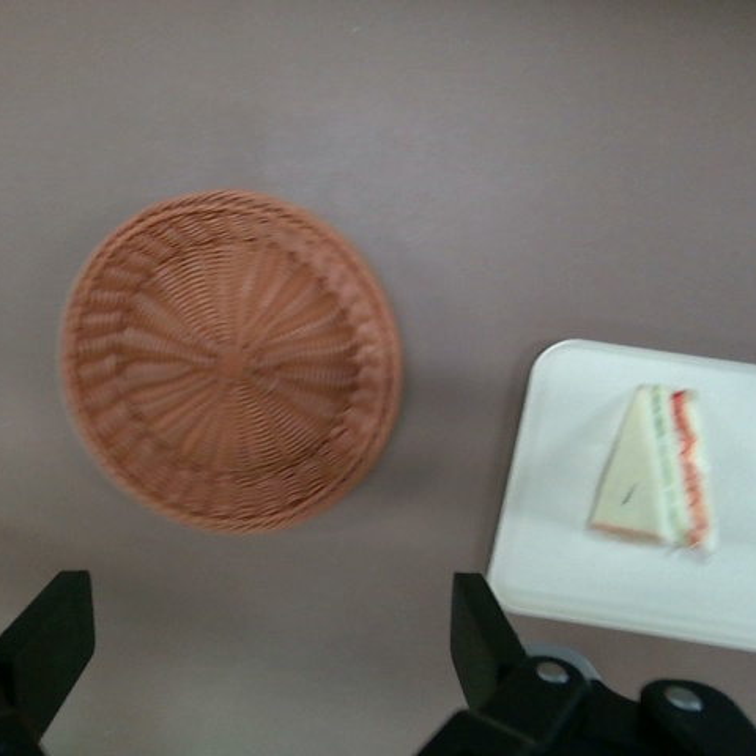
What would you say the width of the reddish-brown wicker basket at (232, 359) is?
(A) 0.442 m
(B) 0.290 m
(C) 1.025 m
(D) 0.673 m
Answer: B
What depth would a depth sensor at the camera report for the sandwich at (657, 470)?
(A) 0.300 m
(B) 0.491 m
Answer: B
